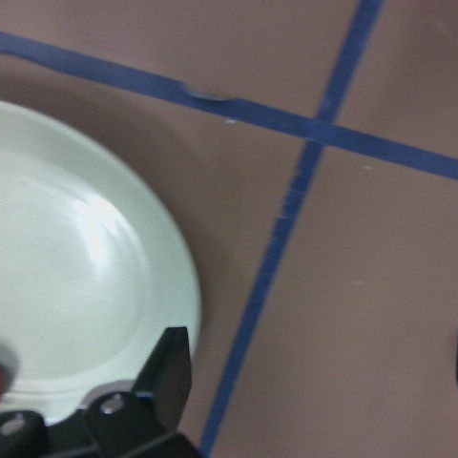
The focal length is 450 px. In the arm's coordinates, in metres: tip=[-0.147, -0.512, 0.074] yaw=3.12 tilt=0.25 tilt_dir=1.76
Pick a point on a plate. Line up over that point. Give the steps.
Plate: at (86, 272)
Where the gripper would land: (307, 239)
Offset right in the image ≈ -0.111 m
Offset up in the image ≈ -0.010 m
Image right, in the arm's axes = (cos(yaw), sin(yaw)) = (cos(3.12), sin(3.12)) = (-1.000, 0.022)
Image up, in the arm's axes = (-sin(yaw), cos(yaw)) = (-0.022, -1.000)
Move = offset right × image right + offset up × image up = -0.111 × (-1.000, 0.022) + (-0.010) × (-0.022, -1.000) = (0.111, 0.008) m
Goal = tip + move = (-0.147, -0.512) + (0.111, 0.008) = (-0.036, -0.504) m
Length of the move = √(0.111² + 0.008²) = 0.111 m
Lined up to begin with (within 0.02 m)? 0.111 ≥ 0.02, so no
